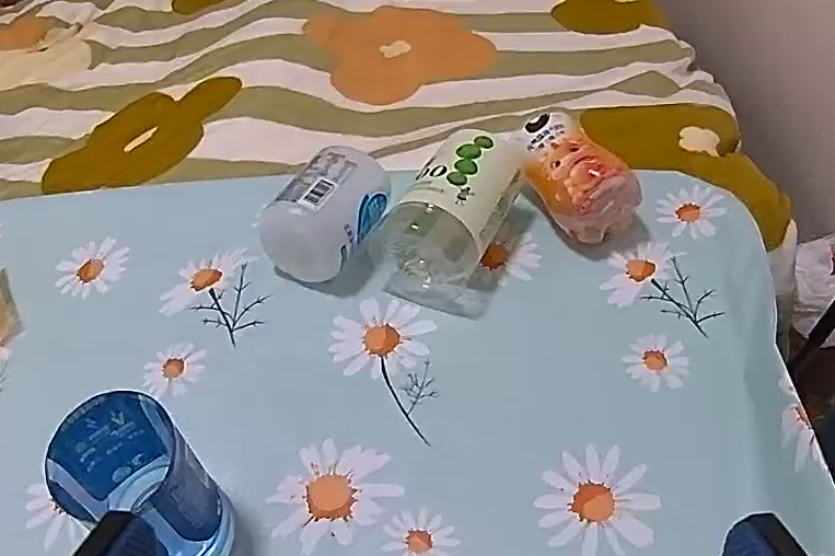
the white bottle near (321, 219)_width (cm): 6
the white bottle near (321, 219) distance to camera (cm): 39
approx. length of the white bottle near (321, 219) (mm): 92
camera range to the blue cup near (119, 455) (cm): 31
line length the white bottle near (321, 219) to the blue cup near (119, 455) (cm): 18
